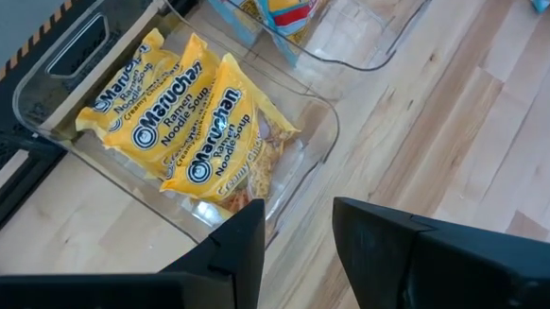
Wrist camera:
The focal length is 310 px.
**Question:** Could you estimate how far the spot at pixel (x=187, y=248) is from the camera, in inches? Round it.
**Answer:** approx. 13 inches

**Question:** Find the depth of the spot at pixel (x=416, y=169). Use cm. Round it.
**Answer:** approx. 39 centimetres

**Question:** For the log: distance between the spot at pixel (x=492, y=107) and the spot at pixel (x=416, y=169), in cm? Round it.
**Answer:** approx. 15 centimetres

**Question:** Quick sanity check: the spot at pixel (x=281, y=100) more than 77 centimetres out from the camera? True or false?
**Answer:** false

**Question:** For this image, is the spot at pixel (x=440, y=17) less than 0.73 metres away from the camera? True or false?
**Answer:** true

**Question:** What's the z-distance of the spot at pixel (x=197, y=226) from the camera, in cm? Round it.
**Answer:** approx. 35 centimetres

